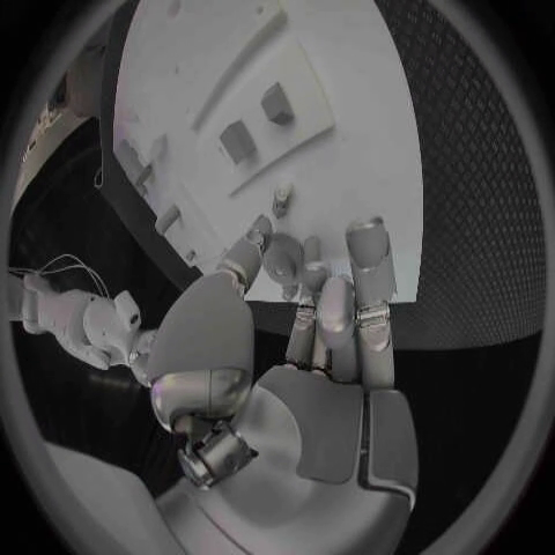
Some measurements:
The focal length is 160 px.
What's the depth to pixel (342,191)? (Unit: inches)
4.3 in

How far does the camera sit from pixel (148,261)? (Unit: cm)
48.3 cm

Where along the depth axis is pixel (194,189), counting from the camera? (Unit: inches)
6.4 in

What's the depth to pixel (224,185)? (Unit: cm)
14.2 cm

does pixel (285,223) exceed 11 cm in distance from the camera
yep

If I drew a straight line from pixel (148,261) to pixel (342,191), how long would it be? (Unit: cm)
66.7 cm

